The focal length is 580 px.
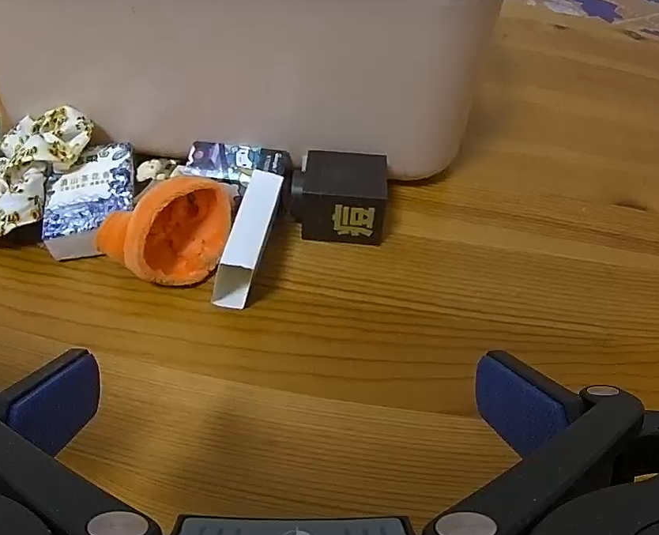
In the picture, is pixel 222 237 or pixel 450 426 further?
pixel 222 237

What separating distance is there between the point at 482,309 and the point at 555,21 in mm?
350

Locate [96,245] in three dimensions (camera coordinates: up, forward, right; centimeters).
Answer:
(0.9, 26.7, -11.1)

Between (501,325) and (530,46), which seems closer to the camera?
(501,325)

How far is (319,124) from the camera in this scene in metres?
0.284

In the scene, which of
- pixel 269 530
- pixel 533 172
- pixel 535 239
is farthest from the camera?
pixel 533 172

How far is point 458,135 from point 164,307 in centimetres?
17.1

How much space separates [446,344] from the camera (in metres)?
0.254

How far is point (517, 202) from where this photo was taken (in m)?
0.316

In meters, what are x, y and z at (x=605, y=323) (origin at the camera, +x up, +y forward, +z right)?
(-0.029, 0.265, 0.134)

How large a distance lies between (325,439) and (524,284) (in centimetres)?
12.6

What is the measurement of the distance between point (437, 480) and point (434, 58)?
17.8cm

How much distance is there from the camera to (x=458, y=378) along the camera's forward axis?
0.796ft

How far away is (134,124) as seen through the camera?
294 mm

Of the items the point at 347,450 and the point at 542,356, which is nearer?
the point at 347,450

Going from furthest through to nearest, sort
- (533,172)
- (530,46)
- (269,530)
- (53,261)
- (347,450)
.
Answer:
(530,46) > (533,172) > (53,261) > (347,450) > (269,530)

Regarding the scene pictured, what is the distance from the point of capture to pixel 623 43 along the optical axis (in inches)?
18.47

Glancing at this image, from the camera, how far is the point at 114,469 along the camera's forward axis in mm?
207

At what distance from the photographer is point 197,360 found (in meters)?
0.241

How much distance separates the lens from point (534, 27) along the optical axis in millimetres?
470

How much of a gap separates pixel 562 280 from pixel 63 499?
10.45 inches

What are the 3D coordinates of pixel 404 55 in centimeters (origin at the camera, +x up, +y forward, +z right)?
(9.3, 24.8, 3.4)

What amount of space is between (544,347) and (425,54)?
0.464 ft
